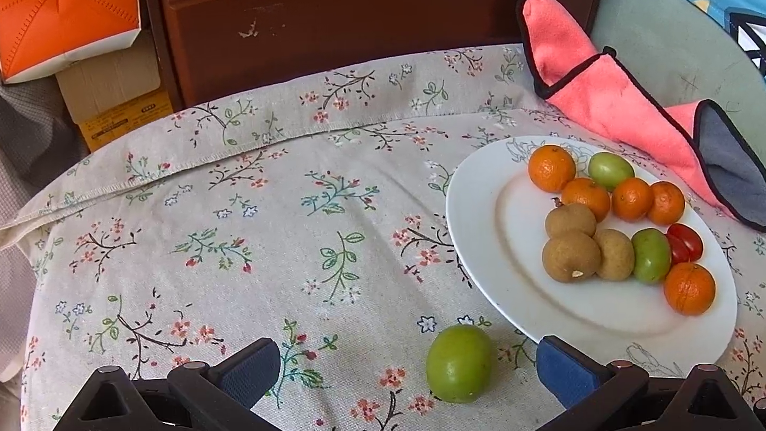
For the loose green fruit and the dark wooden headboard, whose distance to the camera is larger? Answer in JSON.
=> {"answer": "dark wooden headboard"}
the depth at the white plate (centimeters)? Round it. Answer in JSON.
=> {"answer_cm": 22}
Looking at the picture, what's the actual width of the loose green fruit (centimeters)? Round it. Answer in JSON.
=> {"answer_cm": 3}
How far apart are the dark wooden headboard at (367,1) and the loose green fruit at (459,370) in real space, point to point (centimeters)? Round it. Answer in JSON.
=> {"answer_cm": 28}
